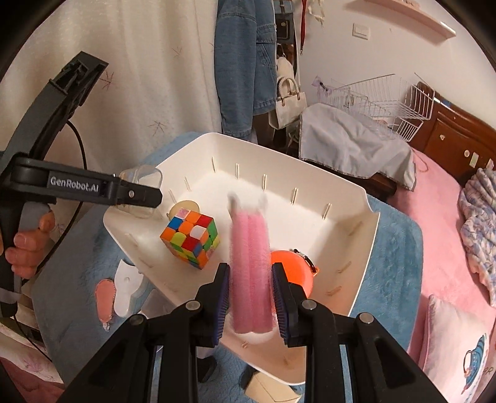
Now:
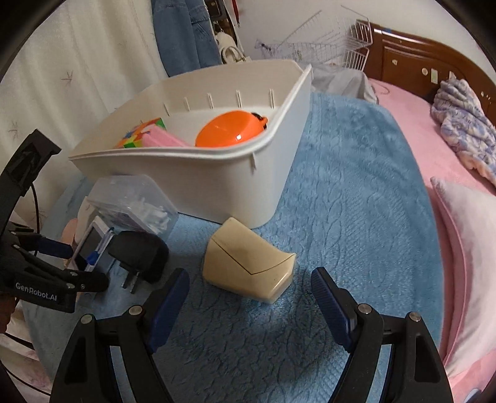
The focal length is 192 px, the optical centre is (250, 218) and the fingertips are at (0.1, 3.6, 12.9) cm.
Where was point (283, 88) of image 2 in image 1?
[343, 209]
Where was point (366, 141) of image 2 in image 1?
[387, 288]
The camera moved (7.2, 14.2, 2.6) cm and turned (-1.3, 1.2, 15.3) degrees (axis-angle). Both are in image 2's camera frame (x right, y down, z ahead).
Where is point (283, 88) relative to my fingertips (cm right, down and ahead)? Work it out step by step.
Match in image 1: (343, 209)
Lens distortion: too large to triangulate
Depth by eye ~ 24.0 cm
Right of the camera ~ 5.1 cm
Down from the camera ~ -20.0 cm
Offset = (right, down, depth) - fingertips = (5.1, -20.0, 24.0) - (0.1, 3.6, 12.9) = (5.0, -23.6, 11.1) cm
Between the fingers? no
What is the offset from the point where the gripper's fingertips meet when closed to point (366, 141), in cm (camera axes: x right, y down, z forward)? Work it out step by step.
Match in image 1: (387, 288)
Lens distortion: too large to triangulate
Depth by eye ~ 19.9 cm
Right of the camera ~ 14.9 cm
Down from the camera ~ -9.9 cm
Offset = (right, down, depth) - fingertips = (14.9, -9.9, 19.9) - (0.1, 3.6, 12.9) = (14.8, -13.5, 7.0) cm
Between the fingers? no
